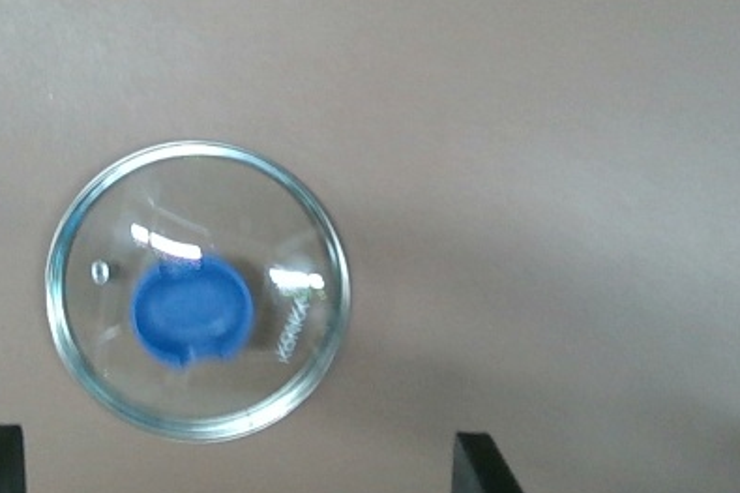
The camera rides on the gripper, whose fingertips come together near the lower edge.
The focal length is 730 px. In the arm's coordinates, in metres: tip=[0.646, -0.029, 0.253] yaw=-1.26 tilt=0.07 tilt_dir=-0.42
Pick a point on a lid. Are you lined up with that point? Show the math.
Lid: at (197, 282)
Where the gripper would land: (248, 304)
Offset right in the picture ≈ -0.026 m
Offset up in the picture ≈ 0.011 m
Picture right, in the arm's axes = (cos(yaw), sin(yaw)) = (cos(-1.26), sin(-1.26)) = (0.306, -0.952)
Picture up, in the arm's axes = (-sin(yaw), cos(yaw)) = (0.952, 0.306)
Move = offset right × picture right + offset up × picture up = -0.026 × (0.306, -0.952) + 0.011 × (0.952, 0.306) = (0.003, 0.028) m
New position = tip + move = (0.646, -0.029) + (0.003, 0.028) = (0.649, -0.001) m
Length of the move = √(0.003² + 0.028²) = 0.028 m
Lined up (within 0.02 m)? 0.028 ≥ 0.02, so no
